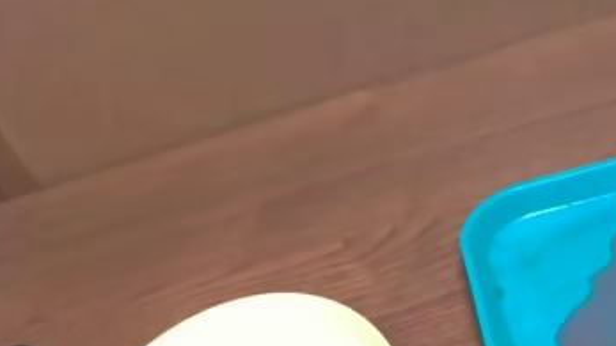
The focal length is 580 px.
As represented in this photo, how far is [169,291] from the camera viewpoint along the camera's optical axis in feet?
1.43

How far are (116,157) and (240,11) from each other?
0.24 m

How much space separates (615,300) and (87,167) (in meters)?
0.61

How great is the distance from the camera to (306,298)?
318 millimetres

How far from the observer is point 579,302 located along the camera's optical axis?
288 mm

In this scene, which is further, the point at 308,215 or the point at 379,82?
the point at 379,82

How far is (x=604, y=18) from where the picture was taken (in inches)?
21.56

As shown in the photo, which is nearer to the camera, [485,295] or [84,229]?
[485,295]

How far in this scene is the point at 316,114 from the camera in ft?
1.99

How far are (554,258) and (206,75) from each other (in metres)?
0.43

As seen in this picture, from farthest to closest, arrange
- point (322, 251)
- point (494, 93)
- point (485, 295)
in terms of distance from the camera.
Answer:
point (494, 93) > point (322, 251) > point (485, 295)

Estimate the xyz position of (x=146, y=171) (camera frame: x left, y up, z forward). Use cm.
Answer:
(17.9, 0.2, 64.8)

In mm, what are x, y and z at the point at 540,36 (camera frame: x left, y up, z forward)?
(-234, 137, 571)

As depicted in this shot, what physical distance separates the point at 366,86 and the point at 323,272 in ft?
0.95

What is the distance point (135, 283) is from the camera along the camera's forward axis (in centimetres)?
46.2

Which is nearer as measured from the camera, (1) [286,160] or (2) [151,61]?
(1) [286,160]

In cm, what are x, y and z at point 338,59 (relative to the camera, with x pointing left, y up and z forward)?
(-3.2, 12.0, 61.2)

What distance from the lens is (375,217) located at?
0.42m

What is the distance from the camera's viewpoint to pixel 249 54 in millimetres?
618

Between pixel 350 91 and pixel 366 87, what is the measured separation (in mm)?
18

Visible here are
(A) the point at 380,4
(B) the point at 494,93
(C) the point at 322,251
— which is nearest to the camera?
(C) the point at 322,251

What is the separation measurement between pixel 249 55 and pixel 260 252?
26.2cm

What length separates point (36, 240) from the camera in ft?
1.97
